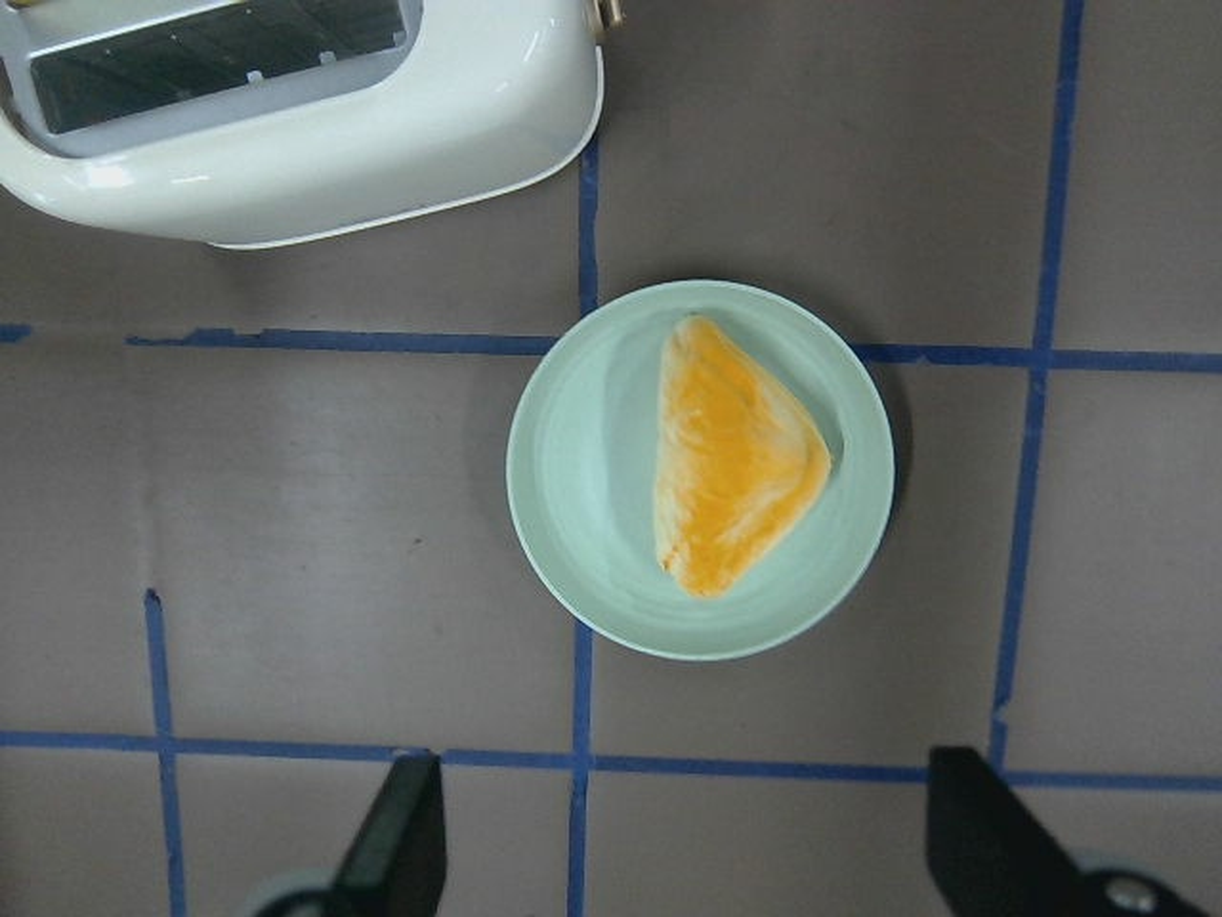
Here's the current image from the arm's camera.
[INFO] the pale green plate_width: 20.0 cm
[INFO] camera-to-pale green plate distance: 47.1 cm
